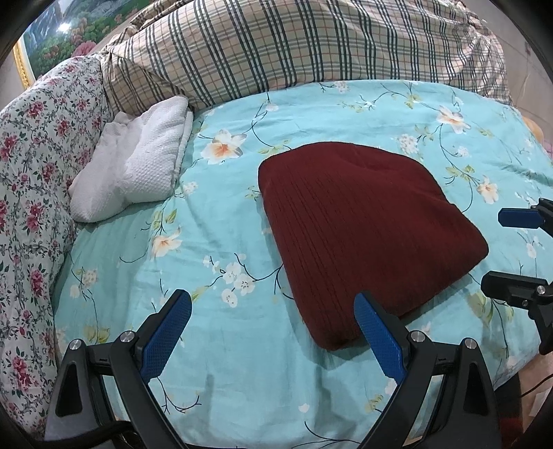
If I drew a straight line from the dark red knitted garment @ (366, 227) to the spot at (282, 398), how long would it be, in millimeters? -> about 187 millimeters
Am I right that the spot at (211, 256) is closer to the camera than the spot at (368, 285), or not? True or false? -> false
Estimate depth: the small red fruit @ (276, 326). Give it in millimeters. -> no small red fruit in view
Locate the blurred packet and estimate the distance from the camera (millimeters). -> not visible
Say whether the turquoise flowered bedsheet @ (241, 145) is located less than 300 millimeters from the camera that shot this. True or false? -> false
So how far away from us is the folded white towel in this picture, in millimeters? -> about 349 millimeters
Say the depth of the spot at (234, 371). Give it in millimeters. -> about 190 millimeters
